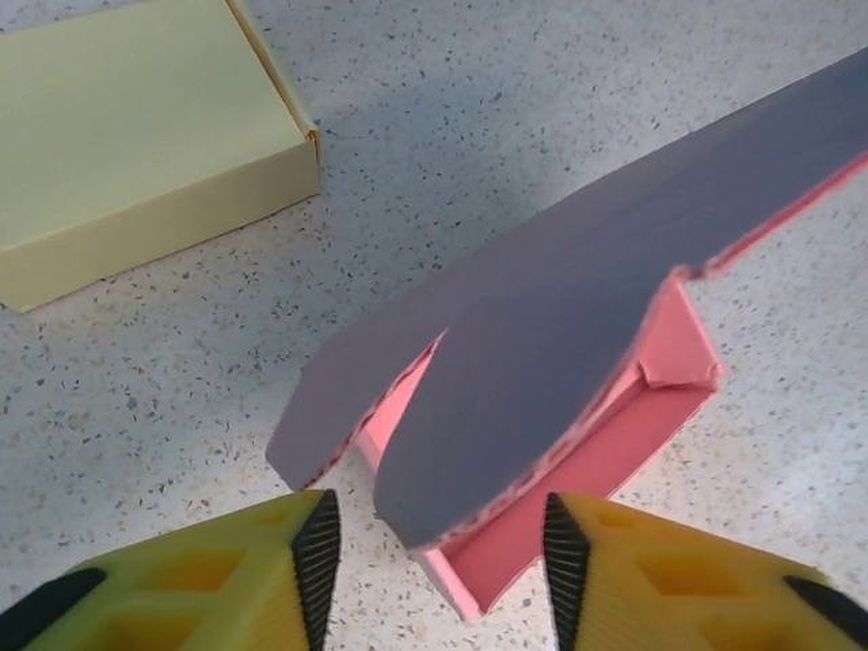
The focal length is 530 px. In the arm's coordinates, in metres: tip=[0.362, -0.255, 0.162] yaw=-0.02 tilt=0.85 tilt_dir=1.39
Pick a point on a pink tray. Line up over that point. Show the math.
Pink tray: at (597, 448)
Spot straight below the gripper: (380, 522)
Error right in the picture ~ 0.097 m
Error up in the picture ~ 0.033 m
Picture right, in the arm's axes = (cos(yaw), sin(yaw)) = (cos(-0.02), sin(-0.02)) = (1.000, -0.020)
Picture up, in the arm's axes = (-sin(yaw), cos(yaw)) = (0.020, 1.000)
Move = error right * picture right + error up * picture up = 0.097 * (1.000, -0.020) + 0.033 * (0.020, 1.000) = (0.098, 0.031) m
New position = tip + move = (0.362, -0.255) + (0.098, 0.031) = (0.460, -0.224) m
Distance to move = sqrt(0.098**2 + 0.031**2) = 0.103 m
Already lined up (within 0.02 m)? 0.103 >= 0.02, so no
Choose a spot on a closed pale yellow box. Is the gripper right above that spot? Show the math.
Closed pale yellow box: at (136, 149)
Spot straight below the gripper: (380, 522)
Error right in the picture ~ -0.114 m
Error up in the picture ~ 0.145 m
Picture right, in the arm's axes = (cos(yaw), sin(yaw)) = (cos(-0.02), sin(-0.02)) = (1.000, -0.020)
Picture up, in the arm's axes = (-sin(yaw), cos(yaw)) = (0.020, 1.000)
Move = error right * picture right + error up * picture up = -0.114 * (1.000, -0.020) + 0.145 * (0.020, 1.000) = (-0.111, 0.147) m
New position = tip + move = (0.362, -0.255) + (-0.111, 0.147) = (0.251, -0.108) m
Distance to move = sqrt((-0.111)**2 + 0.147**2) = 0.184 m
Lined up (within 0.02 m)? 0.184 >= 0.02, so no
